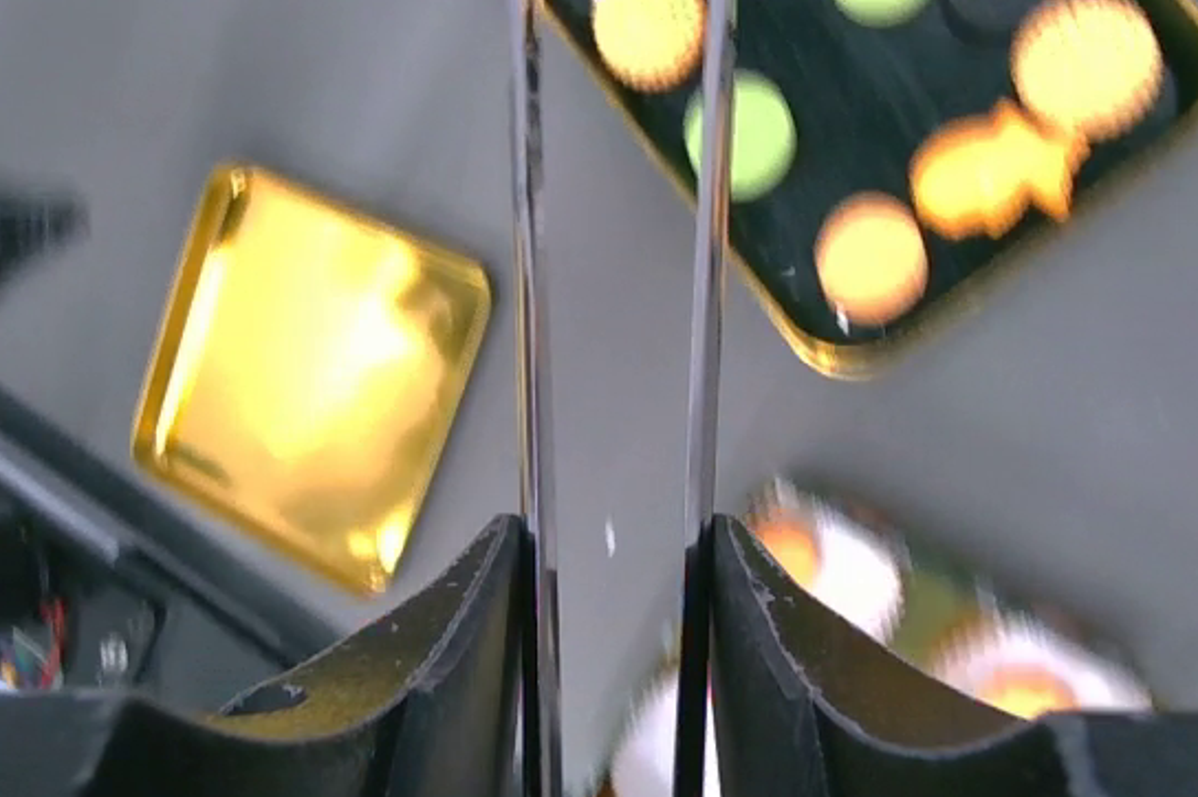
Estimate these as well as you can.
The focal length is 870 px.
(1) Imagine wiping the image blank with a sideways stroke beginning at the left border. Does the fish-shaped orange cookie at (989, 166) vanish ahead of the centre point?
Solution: no
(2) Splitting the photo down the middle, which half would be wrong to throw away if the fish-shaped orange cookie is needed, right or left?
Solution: right
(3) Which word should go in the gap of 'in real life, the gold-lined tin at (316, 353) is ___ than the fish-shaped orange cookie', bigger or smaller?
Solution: bigger
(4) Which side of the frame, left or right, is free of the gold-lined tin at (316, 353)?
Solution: right
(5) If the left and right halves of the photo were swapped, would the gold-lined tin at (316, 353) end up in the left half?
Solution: no
